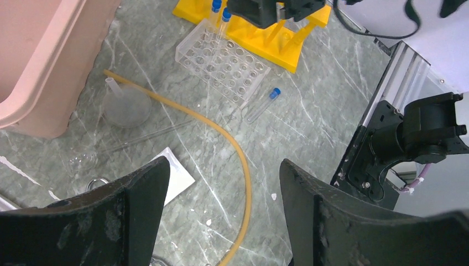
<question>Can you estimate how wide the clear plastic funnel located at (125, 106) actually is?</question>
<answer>That'd be about 66 mm.</answer>
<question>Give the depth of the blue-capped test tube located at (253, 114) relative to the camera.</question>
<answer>It's about 392 mm away.</answer>
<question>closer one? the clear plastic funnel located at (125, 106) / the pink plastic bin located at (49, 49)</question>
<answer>It's the pink plastic bin.</answer>
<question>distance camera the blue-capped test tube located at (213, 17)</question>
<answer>I'd say 349 mm.</answer>
